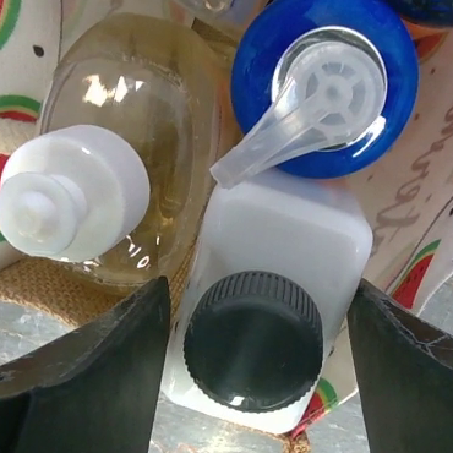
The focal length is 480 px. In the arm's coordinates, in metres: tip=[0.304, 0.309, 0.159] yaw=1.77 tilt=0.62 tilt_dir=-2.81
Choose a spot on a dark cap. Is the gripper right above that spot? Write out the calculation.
Dark cap: pixel (254, 338)
Spot straight below the gripper: (257, 295)
Error right in the image ~ 0.002 m
Error up in the image ~ 0.002 m
Image right, in the arm's axes = (cos(yaw), sin(yaw)) = (cos(1.77), sin(1.77)) = (-0.198, 0.980)
Image up, in the arm's axes = (-sin(yaw), cos(yaw)) = (-0.980, -0.198)
Move = error right * image right + error up * image up = 0.002 * (-0.198, 0.980) + 0.002 * (-0.980, -0.198) = (-0.002, 0.002) m
Target = tip + move = (0.304, 0.309) + (-0.002, 0.002) = (0.302, 0.311) m
Length of the move = sqrt((-0.002)**2 + 0.002**2) = 0.003 m
Lined up (within 0.02 m)? 0.003 < 0.02, so yes
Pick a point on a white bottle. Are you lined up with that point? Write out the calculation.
White bottle: pixel (283, 240)
Spot straight below the gripper: (257, 295)
Error right in the image ~ 0.009 m
Error up in the image ~ 0.023 m
Image right, in the arm's axes = (cos(yaw), sin(yaw)) = (cos(1.77), sin(1.77)) = (-0.198, 0.980)
Image up, in the arm's axes = (-sin(yaw), cos(yaw)) = (-0.980, -0.198)
Move = error right * image right + error up * image up = 0.009 * (-0.198, 0.980) + 0.023 * (-0.980, -0.198) = (-0.024, 0.004) m
Target = tip + move = (0.304, 0.309) + (-0.024, 0.004) = (0.280, 0.313) m
Length of the move = sqrt((-0.024)**2 + 0.004**2) = 0.024 m
Lined up (within 0.02 m)? 0.024 >= 0.02, so no
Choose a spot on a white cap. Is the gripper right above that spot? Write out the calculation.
White cap: pixel (74, 190)
Spot straight below the gripper: (257, 295)
Error right in the image ~ -0.035 m
Error up in the image ~ 0.040 m
Image right, in the arm's axes = (cos(yaw), sin(yaw)) = (cos(1.77), sin(1.77)) = (-0.198, 0.980)
Image up, in the arm's axes = (-sin(yaw), cos(yaw)) = (-0.980, -0.198)
Move = error right * image right + error up * image up = -0.035 * (-0.198, 0.980) + 0.040 * (-0.980, -0.198) = (-0.032, -0.042) m
Target = tip + move = (0.304, 0.309) + (-0.032, -0.042) = (0.272, 0.267) m
Length of the move = sqrt((-0.032)**2 + (-0.042)**2) = 0.053 m
Lined up (within 0.02 m)? 0.053 >= 0.02, so no
